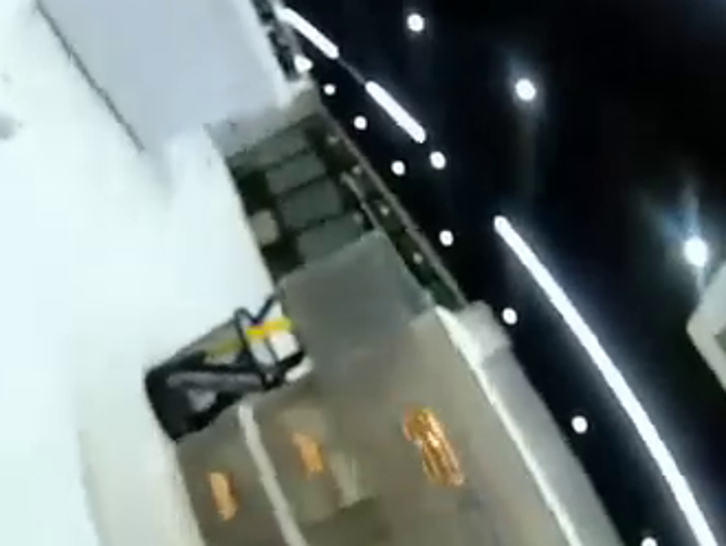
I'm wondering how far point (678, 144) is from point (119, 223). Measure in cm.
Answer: Best guess: 263.6 cm.
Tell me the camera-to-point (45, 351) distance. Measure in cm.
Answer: Roughly 23.5 cm from the viewpoint.
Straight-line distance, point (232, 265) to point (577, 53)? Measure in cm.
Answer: Approximately 268.4 cm.
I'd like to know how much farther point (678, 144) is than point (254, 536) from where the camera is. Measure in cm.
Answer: I'd say 181.6 cm.
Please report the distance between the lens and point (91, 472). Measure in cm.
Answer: About 21.6 cm.
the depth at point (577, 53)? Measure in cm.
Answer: Its depth is about 254.9 cm.
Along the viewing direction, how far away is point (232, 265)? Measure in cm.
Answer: 96.0 cm.
